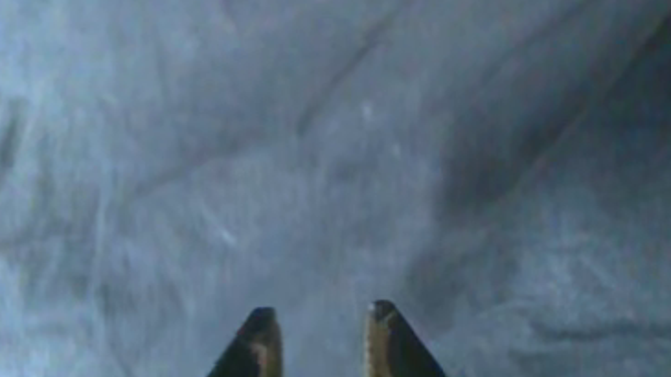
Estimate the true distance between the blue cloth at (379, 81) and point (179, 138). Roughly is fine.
74 mm
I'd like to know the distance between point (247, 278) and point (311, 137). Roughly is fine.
55 mm
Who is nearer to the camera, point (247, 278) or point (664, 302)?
Point (664, 302)
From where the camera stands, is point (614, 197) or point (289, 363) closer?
Point (614, 197)
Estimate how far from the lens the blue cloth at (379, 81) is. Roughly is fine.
185 mm
